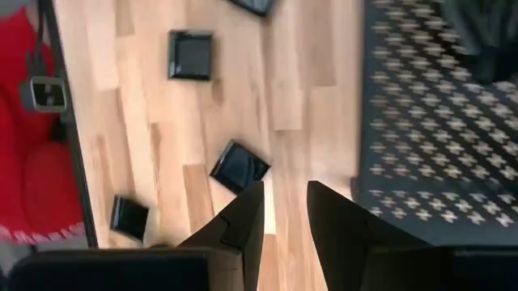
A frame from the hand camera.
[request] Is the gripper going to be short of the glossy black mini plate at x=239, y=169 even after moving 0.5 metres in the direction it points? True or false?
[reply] false
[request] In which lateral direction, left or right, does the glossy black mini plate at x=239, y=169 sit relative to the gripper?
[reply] left
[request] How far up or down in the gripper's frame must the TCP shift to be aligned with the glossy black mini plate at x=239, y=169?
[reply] down: 0.096 metres
